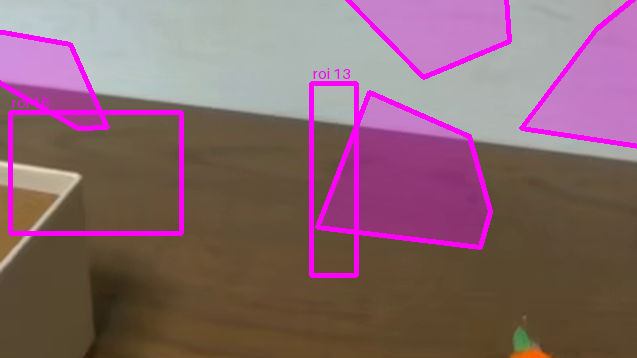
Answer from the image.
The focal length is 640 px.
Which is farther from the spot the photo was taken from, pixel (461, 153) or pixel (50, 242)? pixel (461, 153)
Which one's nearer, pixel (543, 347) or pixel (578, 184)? pixel (543, 347)
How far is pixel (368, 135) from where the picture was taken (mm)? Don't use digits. six hundred two millimetres
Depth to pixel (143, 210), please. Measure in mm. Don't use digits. four hundred forty-seven millimetres
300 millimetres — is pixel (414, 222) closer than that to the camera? no
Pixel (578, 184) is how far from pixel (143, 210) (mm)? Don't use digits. three hundred sixty-five millimetres
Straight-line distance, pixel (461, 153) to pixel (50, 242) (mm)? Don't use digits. four hundred thirteen millimetres
